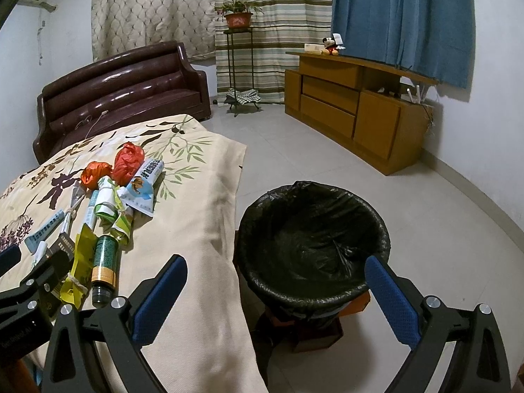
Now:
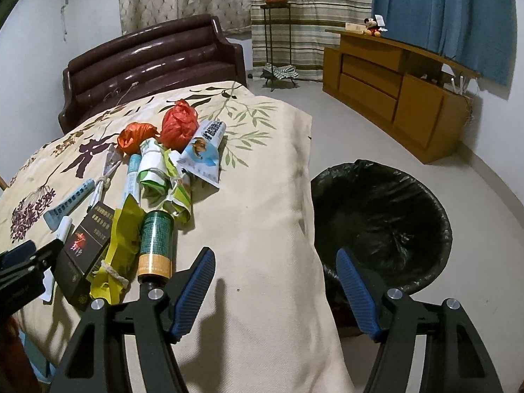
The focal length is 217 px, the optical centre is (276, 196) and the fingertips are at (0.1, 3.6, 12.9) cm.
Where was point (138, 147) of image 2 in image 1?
[96, 183]
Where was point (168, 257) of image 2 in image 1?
[112, 269]
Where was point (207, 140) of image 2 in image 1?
[144, 178]
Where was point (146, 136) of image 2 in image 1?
[103, 173]
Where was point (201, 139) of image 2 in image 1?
[139, 178]
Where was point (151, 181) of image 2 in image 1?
[103, 213]
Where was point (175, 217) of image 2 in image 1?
[119, 240]
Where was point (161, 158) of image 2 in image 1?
[112, 194]
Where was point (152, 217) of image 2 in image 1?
[101, 240]
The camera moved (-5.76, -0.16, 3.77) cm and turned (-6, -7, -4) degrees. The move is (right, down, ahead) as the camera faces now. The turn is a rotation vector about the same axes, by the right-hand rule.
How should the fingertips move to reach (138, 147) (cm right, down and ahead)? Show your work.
Match in image 1: (96, 183)
Lens distortion: too large to triangulate
Estimated depth ≈ 22.8 cm
Right of the camera ≈ -17.4 cm
Down from the camera ≈ -6.2 cm
Offset = (right, down, depth) − fingertips = (-17.4, -6.2, 22.8) − (0.1, 3.6, 12.9) = (-17.5, -9.8, 9.9) cm
Between the fingers? no
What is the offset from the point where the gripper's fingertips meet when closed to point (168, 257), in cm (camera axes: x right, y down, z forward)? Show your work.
Match in image 1: (112, 269)
Lens distortion: too large to triangulate
Estimated depth ≈ 12.6 cm
Right of the camera ≈ -7.1 cm
Down from the camera ≈ 4.0 cm
Offset = (right, down, depth) − fingertips = (-7.1, 4.0, 12.6) − (0.1, 3.6, 12.9) = (-7.2, 0.4, -0.3) cm
Between the fingers? no
